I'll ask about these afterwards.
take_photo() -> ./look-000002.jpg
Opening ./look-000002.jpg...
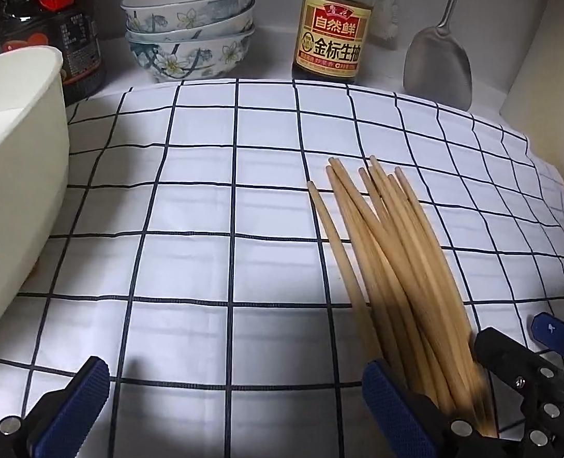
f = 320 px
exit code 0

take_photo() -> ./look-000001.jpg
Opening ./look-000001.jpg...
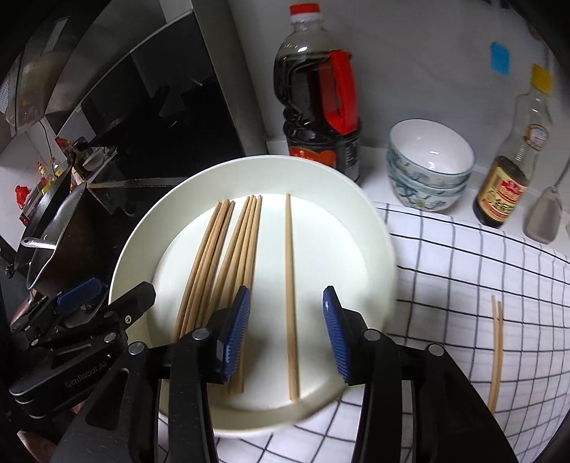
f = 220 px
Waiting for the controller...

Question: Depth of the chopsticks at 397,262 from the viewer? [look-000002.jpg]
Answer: about 16.9 centimetres

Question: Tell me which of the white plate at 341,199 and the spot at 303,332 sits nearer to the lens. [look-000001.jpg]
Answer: the spot at 303,332

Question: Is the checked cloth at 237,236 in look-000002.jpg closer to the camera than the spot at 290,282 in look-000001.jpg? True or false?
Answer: true

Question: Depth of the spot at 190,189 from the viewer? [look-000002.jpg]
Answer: about 18.2 centimetres

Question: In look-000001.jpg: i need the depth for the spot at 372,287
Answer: about 18.4 centimetres

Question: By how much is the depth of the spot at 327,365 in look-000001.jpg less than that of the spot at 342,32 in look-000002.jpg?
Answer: 7.3 centimetres

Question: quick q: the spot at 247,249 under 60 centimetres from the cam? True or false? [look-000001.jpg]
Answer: true

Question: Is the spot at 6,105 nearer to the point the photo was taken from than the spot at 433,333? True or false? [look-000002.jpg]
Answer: false

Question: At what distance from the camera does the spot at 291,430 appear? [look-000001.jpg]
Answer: about 15.2 centimetres

